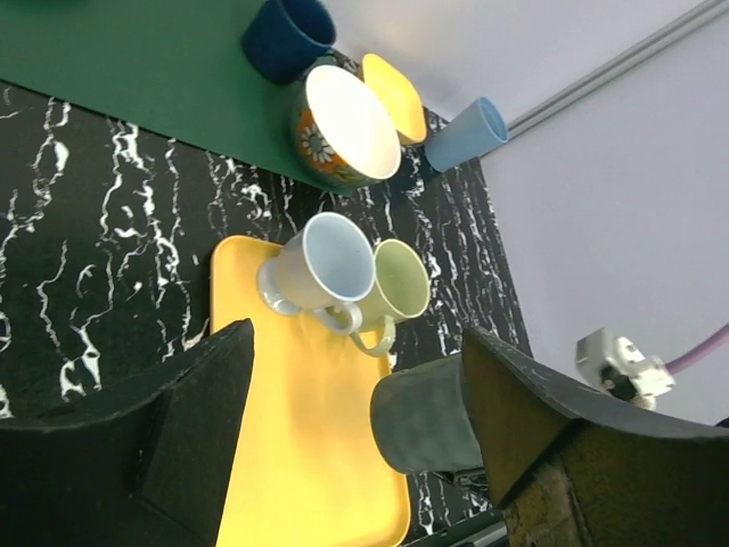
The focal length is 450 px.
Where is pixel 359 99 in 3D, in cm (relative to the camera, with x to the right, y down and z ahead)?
(-0.9, -23.1, 57.4)

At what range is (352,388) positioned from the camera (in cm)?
48.5

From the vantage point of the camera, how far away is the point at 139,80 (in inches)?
16.88

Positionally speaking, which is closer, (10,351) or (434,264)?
(10,351)

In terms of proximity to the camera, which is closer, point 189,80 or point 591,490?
point 591,490

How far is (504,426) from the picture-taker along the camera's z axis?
107 mm

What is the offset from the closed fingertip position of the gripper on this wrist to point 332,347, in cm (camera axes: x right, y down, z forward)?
(-3.5, 5.6, 33.7)

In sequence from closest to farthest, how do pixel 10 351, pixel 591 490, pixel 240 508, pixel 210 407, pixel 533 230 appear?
pixel 591 490 → pixel 210 407 → pixel 10 351 → pixel 240 508 → pixel 533 230

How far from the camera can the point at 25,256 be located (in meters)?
0.315

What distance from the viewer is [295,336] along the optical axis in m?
0.456

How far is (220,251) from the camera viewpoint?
422 mm

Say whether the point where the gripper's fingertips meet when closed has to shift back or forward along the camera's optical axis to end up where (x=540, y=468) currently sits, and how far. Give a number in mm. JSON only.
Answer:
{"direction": "back", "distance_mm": 63}

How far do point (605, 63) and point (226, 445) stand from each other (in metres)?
0.993

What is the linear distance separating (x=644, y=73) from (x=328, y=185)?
0.664 m

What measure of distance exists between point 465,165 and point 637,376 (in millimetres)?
696

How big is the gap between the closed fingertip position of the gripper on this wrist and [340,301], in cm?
24.2

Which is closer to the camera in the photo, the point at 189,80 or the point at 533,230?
the point at 189,80

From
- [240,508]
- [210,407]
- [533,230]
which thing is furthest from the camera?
[533,230]

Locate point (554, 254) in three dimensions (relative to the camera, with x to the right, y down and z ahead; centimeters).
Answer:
(37.9, -4.6, 89.2)

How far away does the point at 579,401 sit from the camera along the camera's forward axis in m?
0.083

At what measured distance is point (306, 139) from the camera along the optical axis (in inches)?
19.59

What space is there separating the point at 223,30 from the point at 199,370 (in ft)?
1.846

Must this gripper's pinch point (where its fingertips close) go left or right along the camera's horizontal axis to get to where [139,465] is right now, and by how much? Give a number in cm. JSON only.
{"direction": "left", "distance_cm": 3.5}

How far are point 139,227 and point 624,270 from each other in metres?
0.781

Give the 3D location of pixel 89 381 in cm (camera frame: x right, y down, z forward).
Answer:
(-19.9, 7.4, 31.6)

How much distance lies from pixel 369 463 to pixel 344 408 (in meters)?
0.063

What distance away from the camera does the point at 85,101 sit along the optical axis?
1.258 feet
